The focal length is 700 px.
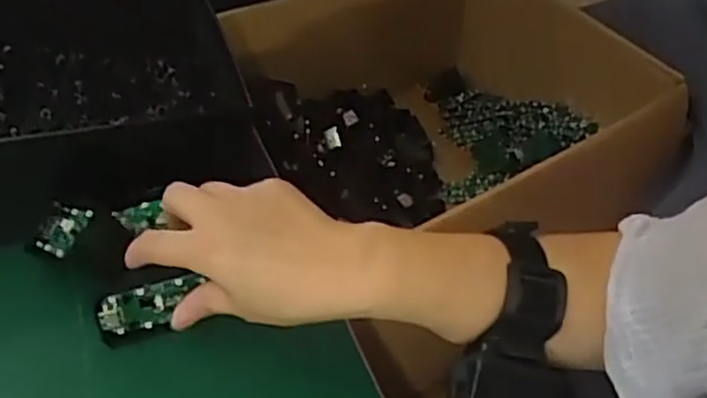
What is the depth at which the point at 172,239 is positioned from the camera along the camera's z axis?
1.258ft

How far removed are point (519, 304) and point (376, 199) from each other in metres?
0.51

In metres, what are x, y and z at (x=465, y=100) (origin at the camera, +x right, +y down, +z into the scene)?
(0.174, -0.153, 1.068)

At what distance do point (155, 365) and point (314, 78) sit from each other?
656mm

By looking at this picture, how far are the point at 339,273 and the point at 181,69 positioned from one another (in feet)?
1.03

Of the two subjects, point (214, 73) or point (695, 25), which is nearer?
point (214, 73)

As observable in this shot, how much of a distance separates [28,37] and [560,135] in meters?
0.65

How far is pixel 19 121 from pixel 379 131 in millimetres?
576

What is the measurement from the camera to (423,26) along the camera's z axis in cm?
101.6

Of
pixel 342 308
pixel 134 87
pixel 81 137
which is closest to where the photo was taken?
pixel 342 308

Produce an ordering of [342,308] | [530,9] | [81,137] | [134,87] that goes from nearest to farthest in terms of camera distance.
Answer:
[342,308]
[81,137]
[134,87]
[530,9]

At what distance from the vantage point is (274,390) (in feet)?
1.38

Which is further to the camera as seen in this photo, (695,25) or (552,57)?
(552,57)

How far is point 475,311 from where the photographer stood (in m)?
0.36

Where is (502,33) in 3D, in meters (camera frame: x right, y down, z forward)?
(0.223, -0.247, 1.024)

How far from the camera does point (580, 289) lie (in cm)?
37.2

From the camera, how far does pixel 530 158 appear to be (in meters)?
0.92

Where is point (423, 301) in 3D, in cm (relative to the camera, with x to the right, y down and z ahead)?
(3.7, 5.3, 36.3)

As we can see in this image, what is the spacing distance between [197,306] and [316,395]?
89 mm

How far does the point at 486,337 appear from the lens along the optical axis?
37.6 cm

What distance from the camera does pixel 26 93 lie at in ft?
1.70

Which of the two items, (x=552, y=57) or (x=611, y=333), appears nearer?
(x=611, y=333)

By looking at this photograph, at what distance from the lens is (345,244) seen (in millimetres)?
365
